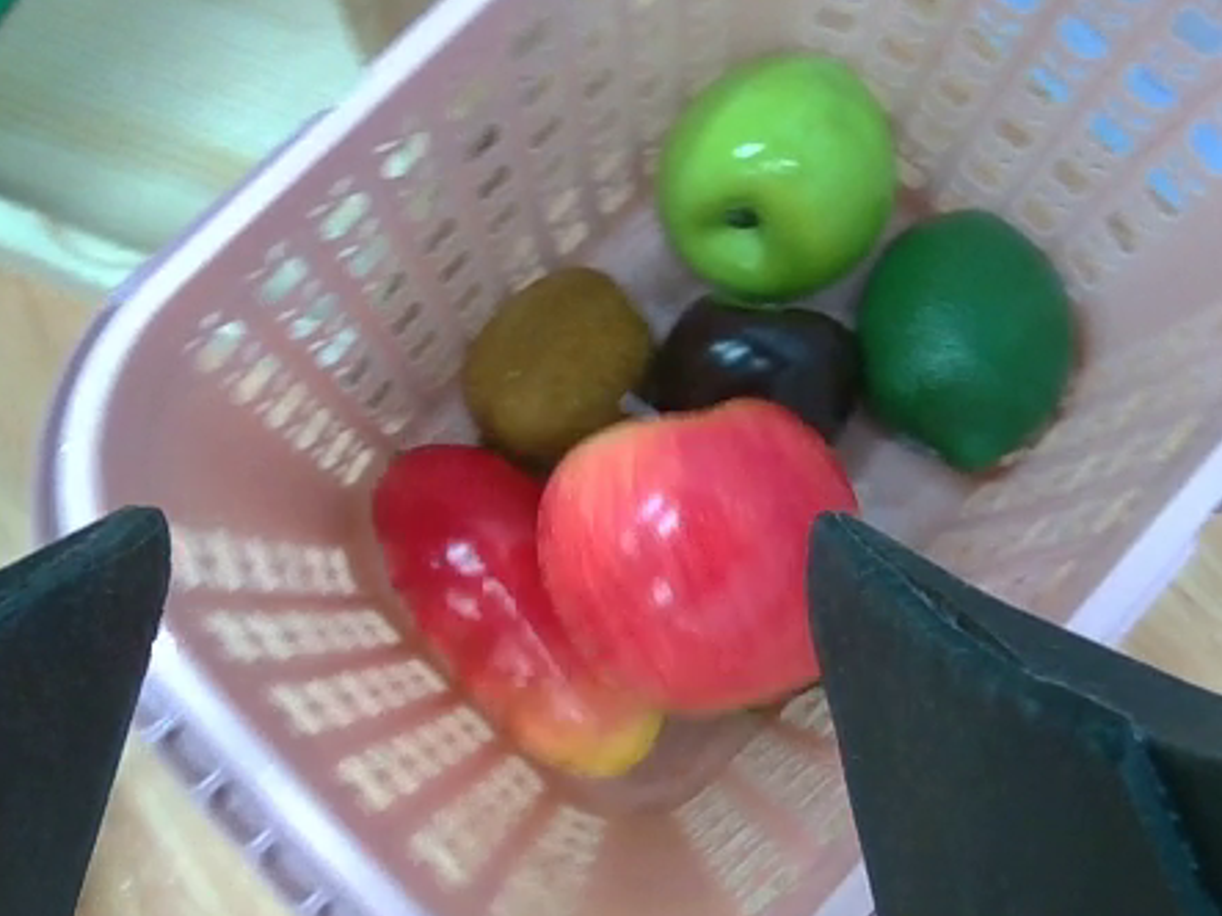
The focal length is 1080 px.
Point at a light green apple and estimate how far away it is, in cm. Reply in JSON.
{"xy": [773, 191], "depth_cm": 33.7}
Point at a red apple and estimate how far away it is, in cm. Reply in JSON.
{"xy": [677, 520], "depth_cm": 25.5}
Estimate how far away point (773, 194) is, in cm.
33.7
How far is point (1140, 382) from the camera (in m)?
0.29
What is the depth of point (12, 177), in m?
0.44
